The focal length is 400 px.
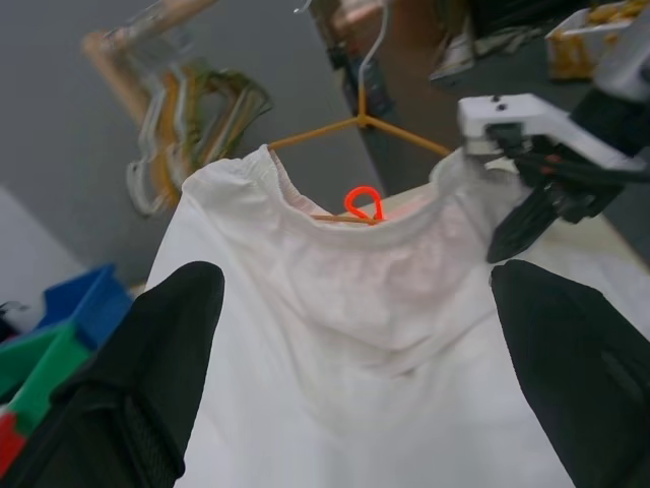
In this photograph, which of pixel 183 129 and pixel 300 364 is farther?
pixel 183 129

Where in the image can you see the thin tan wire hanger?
(316, 133)

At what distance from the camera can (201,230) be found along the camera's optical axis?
0.30 metres

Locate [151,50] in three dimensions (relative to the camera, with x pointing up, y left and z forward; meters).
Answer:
(0.226, 0.200, 0.455)

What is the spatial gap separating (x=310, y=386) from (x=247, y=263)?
0.374ft

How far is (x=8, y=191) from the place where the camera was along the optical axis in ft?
2.38

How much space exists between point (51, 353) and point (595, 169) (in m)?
0.59

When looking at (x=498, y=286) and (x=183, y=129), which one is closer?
(x=498, y=286)

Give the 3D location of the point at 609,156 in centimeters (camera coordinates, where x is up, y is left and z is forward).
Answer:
(5.8, -18.2, 25.2)

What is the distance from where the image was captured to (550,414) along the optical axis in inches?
3.06

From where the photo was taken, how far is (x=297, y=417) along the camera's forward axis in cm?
31.8

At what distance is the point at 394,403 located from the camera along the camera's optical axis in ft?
1.00

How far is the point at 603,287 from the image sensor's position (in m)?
0.30

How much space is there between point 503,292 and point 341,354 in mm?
253

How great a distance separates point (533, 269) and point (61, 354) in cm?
58.1

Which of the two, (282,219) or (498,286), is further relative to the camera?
(282,219)

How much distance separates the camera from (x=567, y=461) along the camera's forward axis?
2.90 inches

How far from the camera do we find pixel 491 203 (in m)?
0.30
